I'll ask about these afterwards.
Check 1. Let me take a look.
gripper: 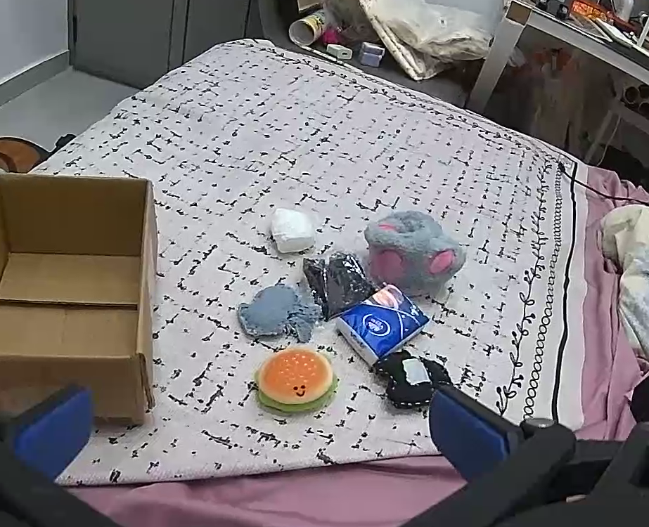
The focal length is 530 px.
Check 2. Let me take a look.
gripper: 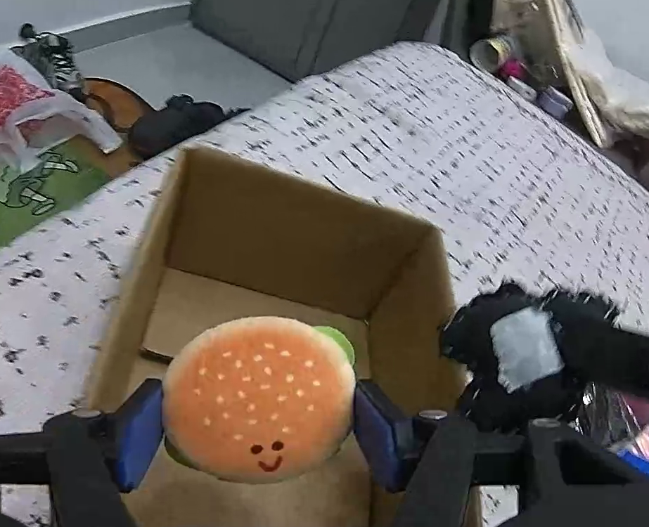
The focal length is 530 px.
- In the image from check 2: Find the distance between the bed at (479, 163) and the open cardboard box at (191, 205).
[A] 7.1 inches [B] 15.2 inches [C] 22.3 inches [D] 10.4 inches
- [B] 15.2 inches
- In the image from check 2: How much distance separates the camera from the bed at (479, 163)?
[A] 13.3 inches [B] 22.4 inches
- [B] 22.4 inches
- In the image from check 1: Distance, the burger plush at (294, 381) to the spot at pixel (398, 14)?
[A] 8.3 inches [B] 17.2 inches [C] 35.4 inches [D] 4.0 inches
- [C] 35.4 inches
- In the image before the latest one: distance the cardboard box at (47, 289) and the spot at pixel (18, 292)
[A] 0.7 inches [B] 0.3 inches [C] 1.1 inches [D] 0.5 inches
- [C] 1.1 inches
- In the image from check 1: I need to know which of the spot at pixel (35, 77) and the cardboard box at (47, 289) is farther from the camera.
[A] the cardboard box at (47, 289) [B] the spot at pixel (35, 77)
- [B] the spot at pixel (35, 77)
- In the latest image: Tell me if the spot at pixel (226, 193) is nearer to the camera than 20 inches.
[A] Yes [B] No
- [A] Yes
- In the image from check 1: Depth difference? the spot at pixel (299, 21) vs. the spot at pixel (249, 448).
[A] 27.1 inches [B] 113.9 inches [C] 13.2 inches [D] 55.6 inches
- [A] 27.1 inches
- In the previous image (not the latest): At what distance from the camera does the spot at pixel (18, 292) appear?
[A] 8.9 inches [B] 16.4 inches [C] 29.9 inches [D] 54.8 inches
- [B] 16.4 inches
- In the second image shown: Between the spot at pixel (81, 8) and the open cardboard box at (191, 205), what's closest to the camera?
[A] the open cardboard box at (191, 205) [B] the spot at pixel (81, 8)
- [A] the open cardboard box at (191, 205)
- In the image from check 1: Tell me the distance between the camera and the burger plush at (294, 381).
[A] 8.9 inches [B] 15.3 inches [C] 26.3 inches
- [B] 15.3 inches
